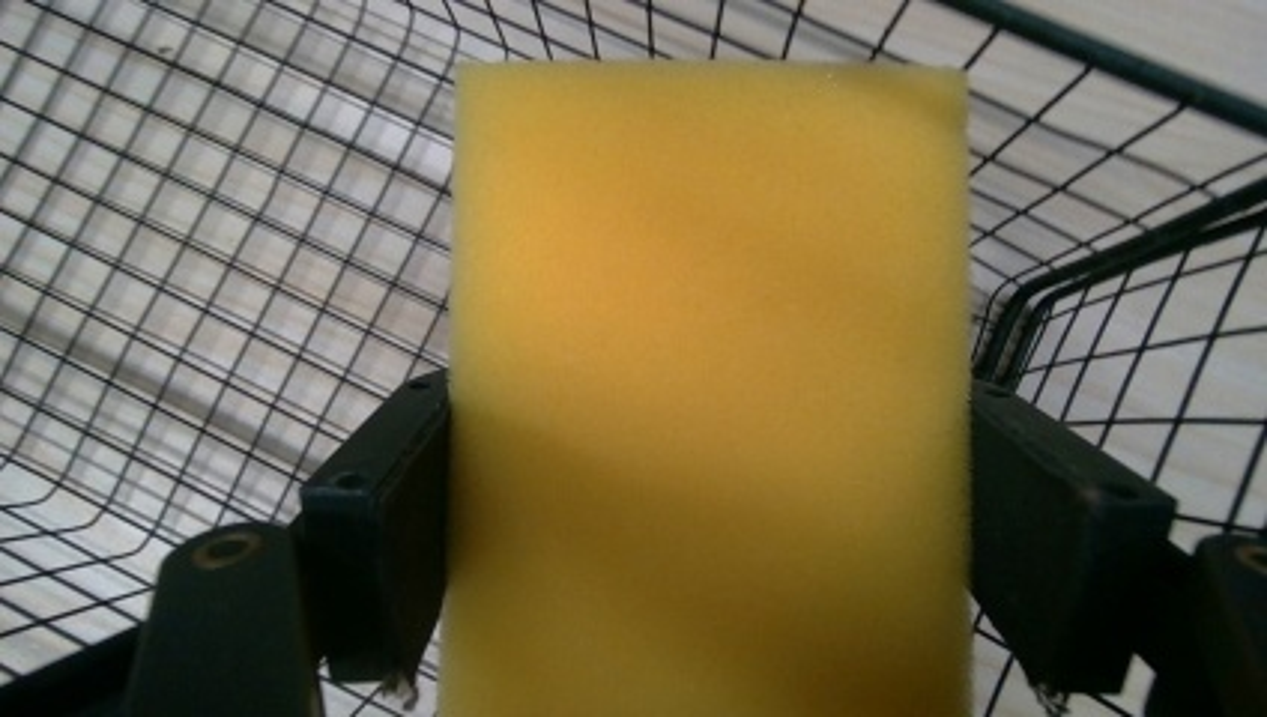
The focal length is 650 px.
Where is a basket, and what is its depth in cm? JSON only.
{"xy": [225, 129], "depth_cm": 16.5}
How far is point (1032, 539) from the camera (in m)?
0.071
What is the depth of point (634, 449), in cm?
8.0
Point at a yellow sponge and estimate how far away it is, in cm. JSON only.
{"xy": [709, 554], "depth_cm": 8.0}
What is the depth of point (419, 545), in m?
0.074
